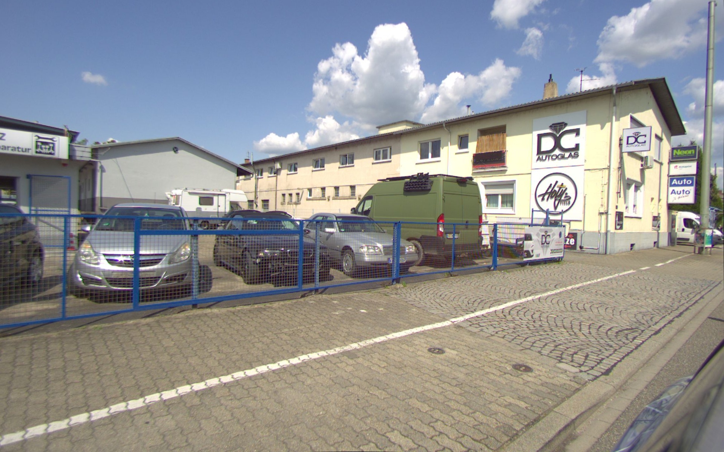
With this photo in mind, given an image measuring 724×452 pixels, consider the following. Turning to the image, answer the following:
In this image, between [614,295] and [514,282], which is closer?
[614,295]

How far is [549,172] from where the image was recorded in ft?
61.9

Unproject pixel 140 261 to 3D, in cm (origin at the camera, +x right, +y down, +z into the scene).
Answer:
(-311, 55, 537)

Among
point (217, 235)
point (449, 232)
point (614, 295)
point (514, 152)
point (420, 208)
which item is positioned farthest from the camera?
point (514, 152)

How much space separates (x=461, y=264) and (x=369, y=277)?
3.97 m

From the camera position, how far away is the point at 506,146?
67.0 ft

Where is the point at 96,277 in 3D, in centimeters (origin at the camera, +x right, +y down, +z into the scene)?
(-357, 73, 513)

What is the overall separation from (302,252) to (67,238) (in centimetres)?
364

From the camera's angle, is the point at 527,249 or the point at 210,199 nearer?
the point at 527,249

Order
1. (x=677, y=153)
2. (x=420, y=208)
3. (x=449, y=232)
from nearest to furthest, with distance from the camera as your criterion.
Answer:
1. (x=449, y=232)
2. (x=420, y=208)
3. (x=677, y=153)

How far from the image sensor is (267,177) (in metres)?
42.1

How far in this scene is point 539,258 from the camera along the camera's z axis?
1194 cm

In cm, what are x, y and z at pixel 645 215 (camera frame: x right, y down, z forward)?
(1512, -30, 1960)

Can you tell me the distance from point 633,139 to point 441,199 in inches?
472

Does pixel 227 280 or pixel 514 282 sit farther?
pixel 514 282

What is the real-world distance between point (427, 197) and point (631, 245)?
13587 millimetres

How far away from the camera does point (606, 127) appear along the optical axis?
17.0 m

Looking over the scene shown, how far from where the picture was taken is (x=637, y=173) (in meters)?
18.4

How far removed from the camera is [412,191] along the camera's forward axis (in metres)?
11.0

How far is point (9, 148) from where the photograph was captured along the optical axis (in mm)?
10153

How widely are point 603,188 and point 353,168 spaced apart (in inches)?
708

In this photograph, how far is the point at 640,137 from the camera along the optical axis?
1608cm

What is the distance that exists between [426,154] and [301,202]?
15.2 m
